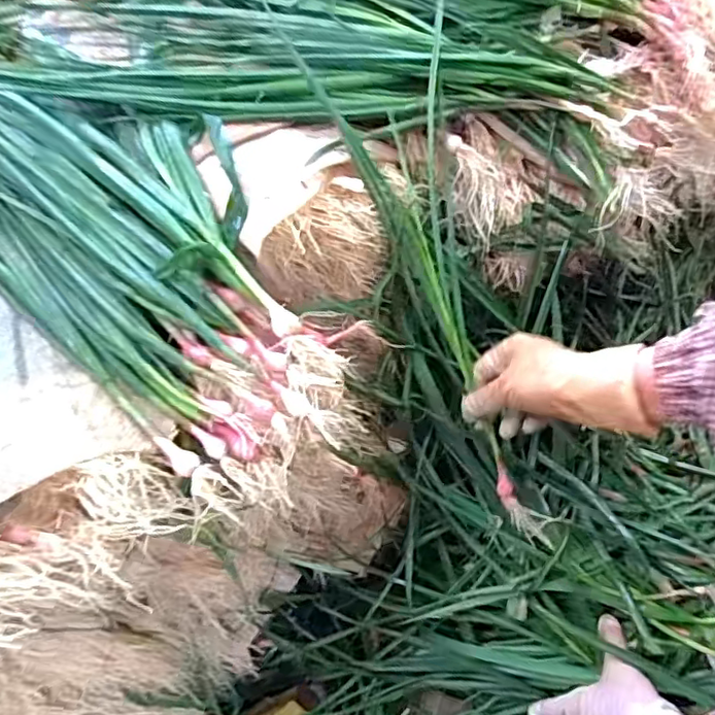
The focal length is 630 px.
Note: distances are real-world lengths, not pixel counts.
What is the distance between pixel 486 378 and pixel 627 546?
0.721 feet

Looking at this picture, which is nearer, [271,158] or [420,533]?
[271,158]

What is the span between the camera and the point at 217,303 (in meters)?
0.464

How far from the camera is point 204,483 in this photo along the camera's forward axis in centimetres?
42.4

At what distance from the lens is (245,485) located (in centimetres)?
44.5

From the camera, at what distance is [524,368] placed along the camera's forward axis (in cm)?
47.0

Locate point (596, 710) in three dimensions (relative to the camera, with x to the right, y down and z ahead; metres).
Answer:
(0.203, 0.302, 0.490)

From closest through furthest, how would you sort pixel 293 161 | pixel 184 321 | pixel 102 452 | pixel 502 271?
pixel 102 452, pixel 184 321, pixel 293 161, pixel 502 271

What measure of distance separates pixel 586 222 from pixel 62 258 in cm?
43.5

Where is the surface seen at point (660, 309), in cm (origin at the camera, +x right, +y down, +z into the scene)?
(35.1, -5.5, 68.1)

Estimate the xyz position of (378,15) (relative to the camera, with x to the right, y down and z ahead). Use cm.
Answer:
(2.4, -30.1, 58.0)

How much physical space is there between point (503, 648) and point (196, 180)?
1.613ft

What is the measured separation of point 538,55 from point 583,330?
0.287 metres

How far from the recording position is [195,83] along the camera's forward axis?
55.3 centimetres

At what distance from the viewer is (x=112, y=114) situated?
547mm

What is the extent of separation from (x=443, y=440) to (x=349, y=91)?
1.058 feet

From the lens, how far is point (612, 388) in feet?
1.343

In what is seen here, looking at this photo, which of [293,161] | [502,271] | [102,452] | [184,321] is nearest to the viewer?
[102,452]

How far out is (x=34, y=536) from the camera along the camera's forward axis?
425 millimetres

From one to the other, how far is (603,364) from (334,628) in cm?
39.0

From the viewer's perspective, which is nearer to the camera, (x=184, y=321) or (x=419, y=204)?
(x=184, y=321)

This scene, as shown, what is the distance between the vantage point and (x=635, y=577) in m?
0.545

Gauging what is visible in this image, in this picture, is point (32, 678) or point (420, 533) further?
point (420, 533)
